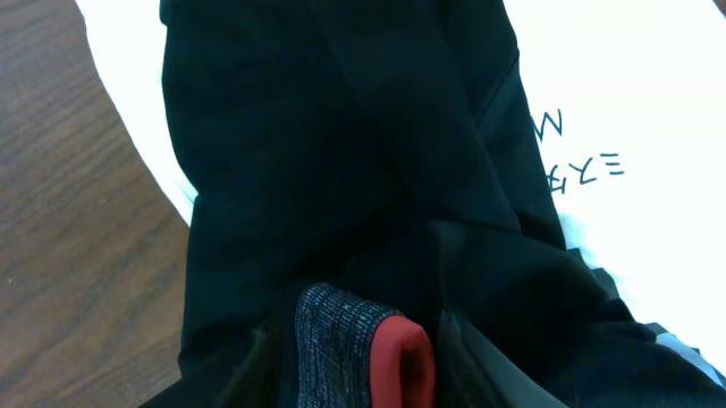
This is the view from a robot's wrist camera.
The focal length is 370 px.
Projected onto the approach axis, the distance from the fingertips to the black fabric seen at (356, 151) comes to 3.3 in.
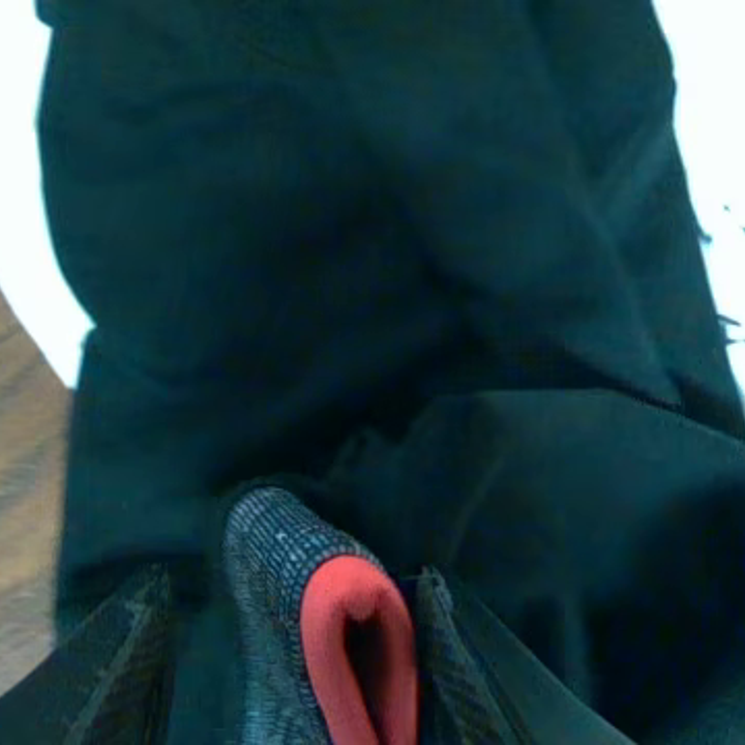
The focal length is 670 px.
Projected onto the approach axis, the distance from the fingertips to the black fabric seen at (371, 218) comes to 3.6 in.
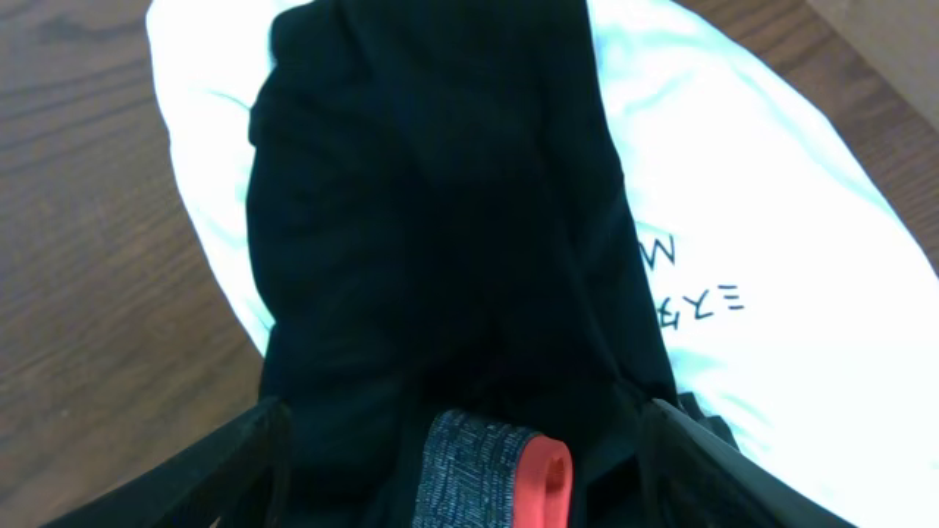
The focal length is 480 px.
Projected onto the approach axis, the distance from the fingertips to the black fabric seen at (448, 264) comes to 4.2 in.
